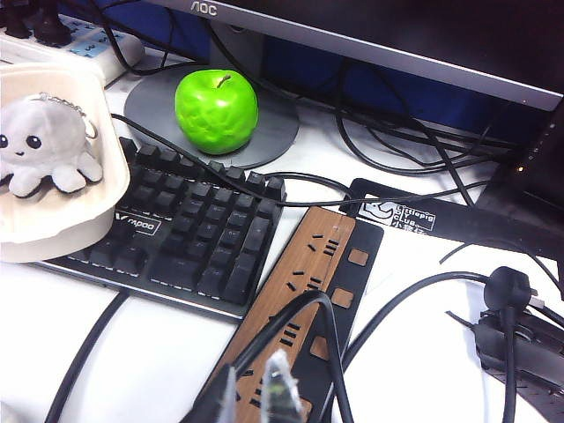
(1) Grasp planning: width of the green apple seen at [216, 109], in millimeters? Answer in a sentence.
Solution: For the green apple seen at [216, 109], the width is 78 mm.
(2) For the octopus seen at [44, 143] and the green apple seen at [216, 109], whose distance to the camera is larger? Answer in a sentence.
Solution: Between the octopus seen at [44, 143] and the green apple seen at [216, 109], the one lying at greater depth is the green apple.
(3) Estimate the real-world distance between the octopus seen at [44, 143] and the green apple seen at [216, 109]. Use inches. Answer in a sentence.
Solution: As the crow flies, the octopus seen at [44, 143] to the green apple seen at [216, 109] is 5.5 in.
